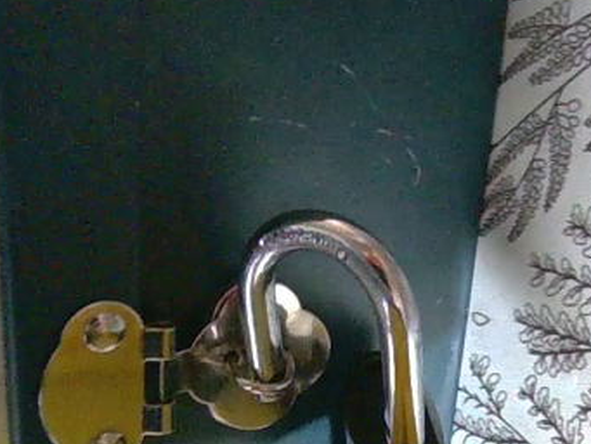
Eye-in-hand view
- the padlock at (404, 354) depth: 8.2 centimetres
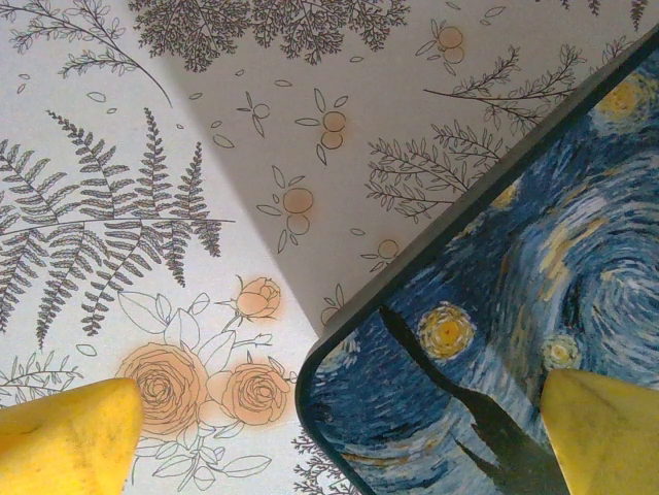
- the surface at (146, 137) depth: 17.4 centimetres
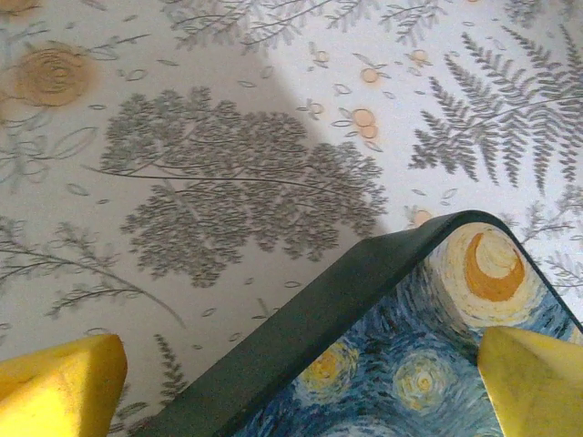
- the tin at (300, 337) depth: 9.9 centimetres
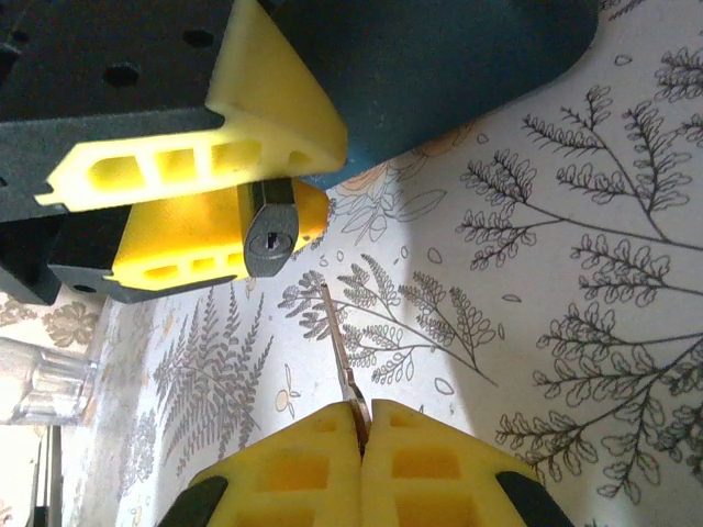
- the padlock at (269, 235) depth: 11.0 centimetres
